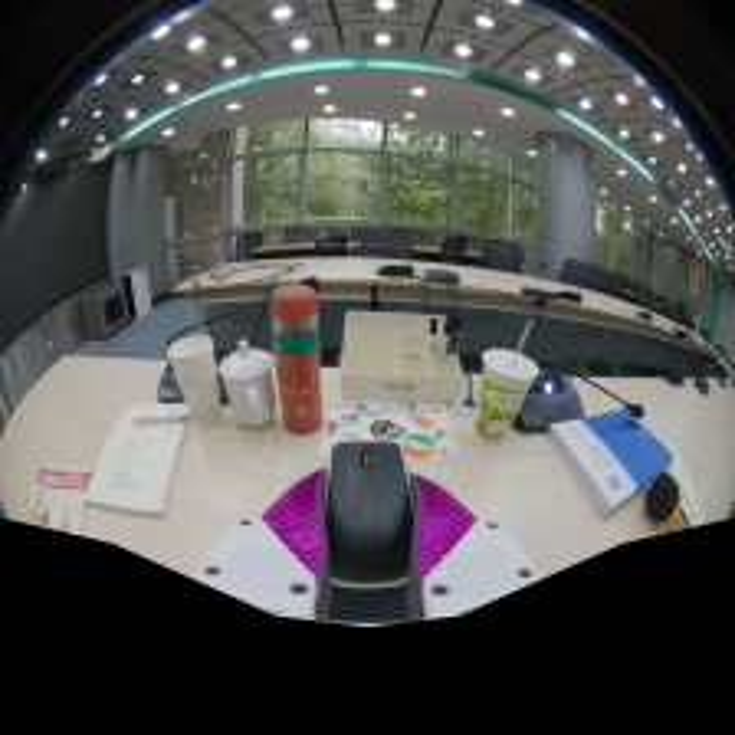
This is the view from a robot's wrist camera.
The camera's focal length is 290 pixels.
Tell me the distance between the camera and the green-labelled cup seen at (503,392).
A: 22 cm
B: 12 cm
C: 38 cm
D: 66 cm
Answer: C
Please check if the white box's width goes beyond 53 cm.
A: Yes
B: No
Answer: B
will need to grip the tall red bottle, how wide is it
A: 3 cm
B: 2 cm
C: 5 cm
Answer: C
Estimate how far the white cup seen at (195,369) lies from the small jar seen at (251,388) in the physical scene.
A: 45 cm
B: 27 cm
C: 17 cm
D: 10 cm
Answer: D
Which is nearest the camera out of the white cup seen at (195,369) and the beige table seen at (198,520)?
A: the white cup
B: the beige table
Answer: B
